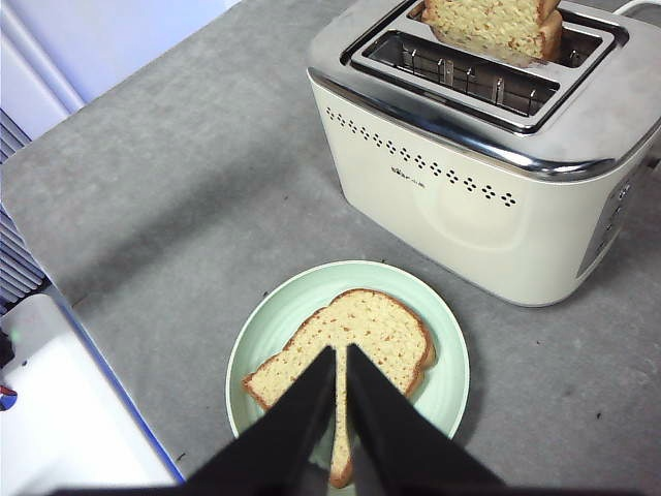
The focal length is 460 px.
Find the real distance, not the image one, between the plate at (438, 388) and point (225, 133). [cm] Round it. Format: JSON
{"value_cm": 43}
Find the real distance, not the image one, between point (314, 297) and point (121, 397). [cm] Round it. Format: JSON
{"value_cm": 28}
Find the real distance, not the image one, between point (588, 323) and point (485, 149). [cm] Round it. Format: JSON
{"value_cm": 20}
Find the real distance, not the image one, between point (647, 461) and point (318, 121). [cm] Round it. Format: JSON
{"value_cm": 48}
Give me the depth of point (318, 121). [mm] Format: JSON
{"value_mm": 601}
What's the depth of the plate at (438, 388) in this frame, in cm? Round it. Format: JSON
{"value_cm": 38}
